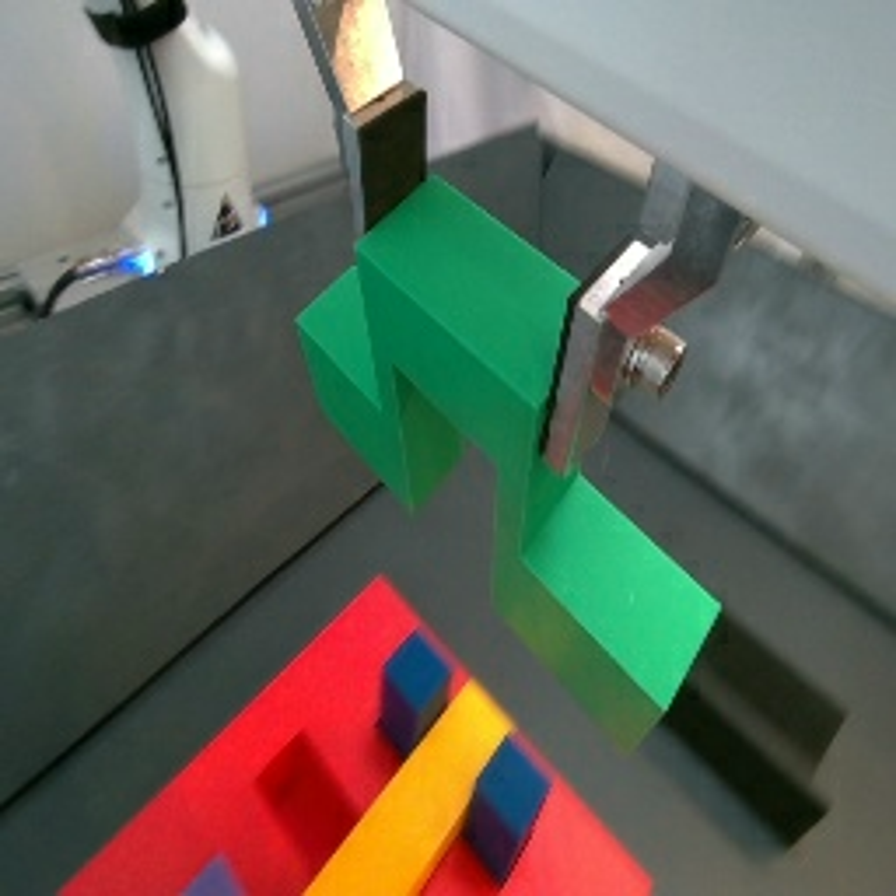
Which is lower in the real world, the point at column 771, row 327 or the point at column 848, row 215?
point at column 771, row 327
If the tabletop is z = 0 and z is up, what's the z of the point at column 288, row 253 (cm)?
14.5
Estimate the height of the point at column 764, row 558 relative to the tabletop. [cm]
0.0
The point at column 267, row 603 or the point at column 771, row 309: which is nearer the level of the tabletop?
point at column 267, row 603
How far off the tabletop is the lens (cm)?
38.5
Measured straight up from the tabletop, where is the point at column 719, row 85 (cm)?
37.2
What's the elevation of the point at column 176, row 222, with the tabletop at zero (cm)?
12.1
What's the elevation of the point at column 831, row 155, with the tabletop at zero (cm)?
37.1
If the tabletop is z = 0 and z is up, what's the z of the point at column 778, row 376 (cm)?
8.6
